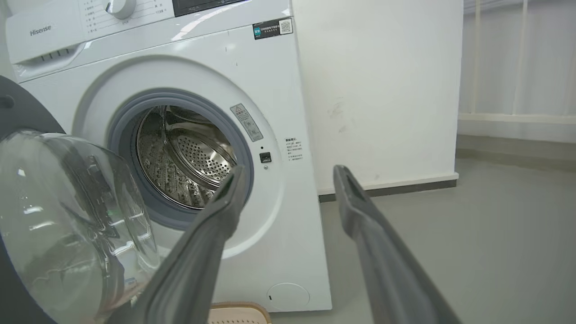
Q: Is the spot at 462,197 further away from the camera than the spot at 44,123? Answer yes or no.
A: yes
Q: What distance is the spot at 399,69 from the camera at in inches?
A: approx. 35.1 inches
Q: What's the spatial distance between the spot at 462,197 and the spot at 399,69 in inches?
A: approx. 24.8 inches
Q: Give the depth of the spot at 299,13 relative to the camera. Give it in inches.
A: approx. 33.1 inches
